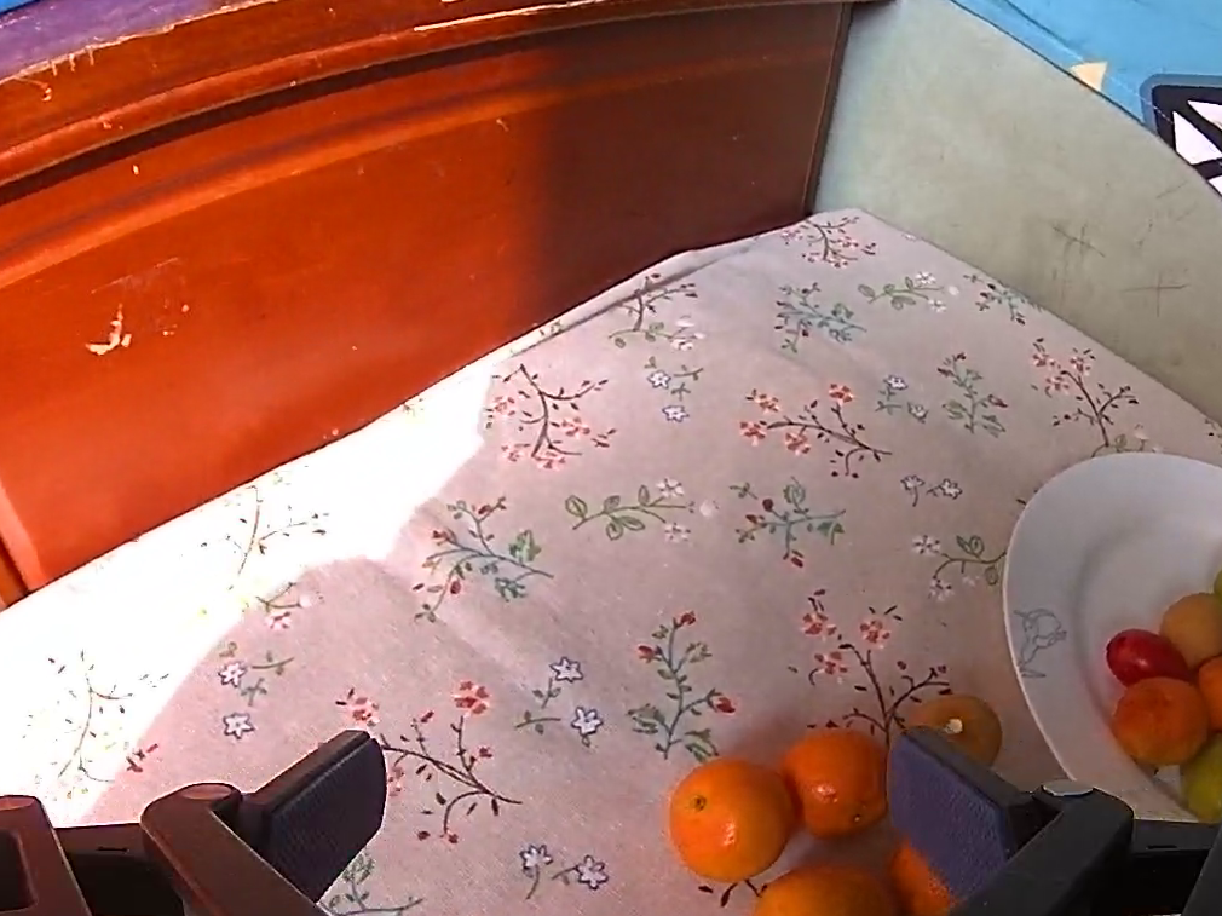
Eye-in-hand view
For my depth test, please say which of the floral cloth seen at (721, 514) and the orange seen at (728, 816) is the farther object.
The floral cloth.
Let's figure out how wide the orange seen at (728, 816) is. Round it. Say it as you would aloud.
Three centimetres.
